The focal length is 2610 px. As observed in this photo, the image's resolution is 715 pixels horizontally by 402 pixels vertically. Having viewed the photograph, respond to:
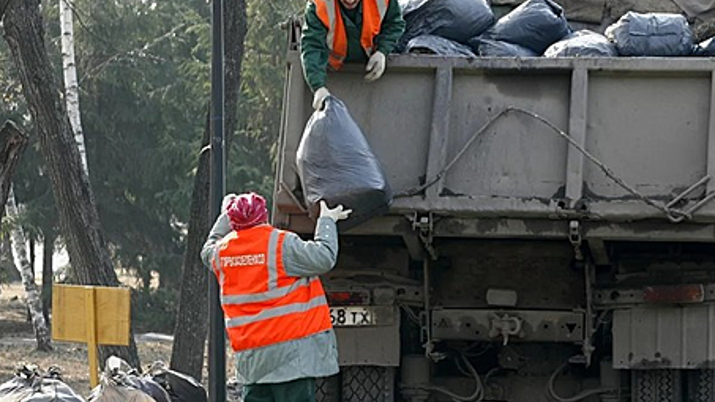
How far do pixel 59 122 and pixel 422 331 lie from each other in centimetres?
783

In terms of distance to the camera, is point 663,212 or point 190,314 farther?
point 190,314

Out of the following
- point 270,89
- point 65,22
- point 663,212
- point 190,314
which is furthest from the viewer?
point 270,89

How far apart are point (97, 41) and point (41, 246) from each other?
9.50ft

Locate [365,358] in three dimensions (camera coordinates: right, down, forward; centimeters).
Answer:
(4, 80, 1327)

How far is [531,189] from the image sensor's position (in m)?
12.2

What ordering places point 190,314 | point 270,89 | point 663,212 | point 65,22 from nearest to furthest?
point 663,212 → point 190,314 → point 65,22 → point 270,89

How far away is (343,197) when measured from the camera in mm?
12004

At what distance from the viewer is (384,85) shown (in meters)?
12.7

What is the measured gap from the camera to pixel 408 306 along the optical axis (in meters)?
13.3

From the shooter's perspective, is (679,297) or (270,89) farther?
(270,89)

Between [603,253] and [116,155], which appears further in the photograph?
[116,155]

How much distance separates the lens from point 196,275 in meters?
21.2

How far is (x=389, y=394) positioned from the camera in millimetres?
13441

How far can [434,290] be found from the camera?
43.3 ft

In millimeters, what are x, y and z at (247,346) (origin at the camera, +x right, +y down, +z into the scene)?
(-503, 661, 11905)

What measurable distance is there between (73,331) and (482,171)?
256cm

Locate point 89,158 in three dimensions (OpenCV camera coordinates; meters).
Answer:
(-3.51, -0.56, 34.21)

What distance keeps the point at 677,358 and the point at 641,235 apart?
0.97 meters

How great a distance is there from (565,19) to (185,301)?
7430 mm

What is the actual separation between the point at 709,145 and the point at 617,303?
1.20m

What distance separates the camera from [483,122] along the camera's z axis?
1245 centimetres

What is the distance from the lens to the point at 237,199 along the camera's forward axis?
1205cm
